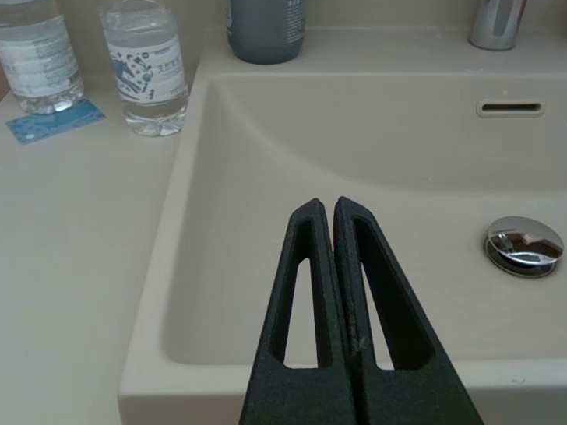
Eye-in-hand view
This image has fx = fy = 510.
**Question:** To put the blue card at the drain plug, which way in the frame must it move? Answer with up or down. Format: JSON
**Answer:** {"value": "down"}

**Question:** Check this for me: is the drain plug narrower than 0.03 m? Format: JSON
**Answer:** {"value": false}

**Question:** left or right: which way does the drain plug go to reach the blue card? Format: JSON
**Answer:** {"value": "left"}

